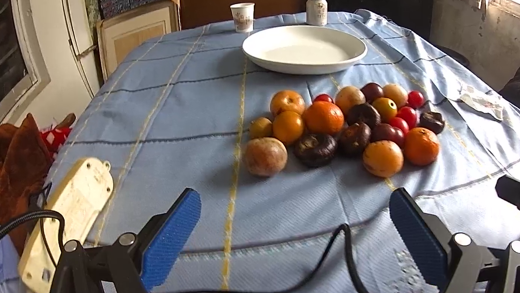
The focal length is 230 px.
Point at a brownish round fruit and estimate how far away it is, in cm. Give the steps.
Position in the image: (265, 156)
Edges: (243, 157), (287, 157)
Apparent span = 287 - 243 = 44 px
Physical span: about 4.3 cm
Depth = focal length * physical span / apparent span = 230 * 4.3 / 44 = 22.5 cm
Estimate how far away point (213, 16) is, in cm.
130.9
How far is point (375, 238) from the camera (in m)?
0.16
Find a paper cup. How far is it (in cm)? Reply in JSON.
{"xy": [242, 11], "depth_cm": 60.5}
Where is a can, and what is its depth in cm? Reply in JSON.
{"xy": [315, 4], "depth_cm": 63.4}
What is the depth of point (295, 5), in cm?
137.3
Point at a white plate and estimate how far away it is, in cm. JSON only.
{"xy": [305, 50], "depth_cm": 50.2}
